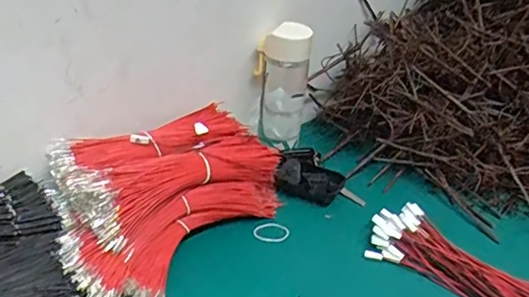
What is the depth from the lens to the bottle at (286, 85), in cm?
69.5
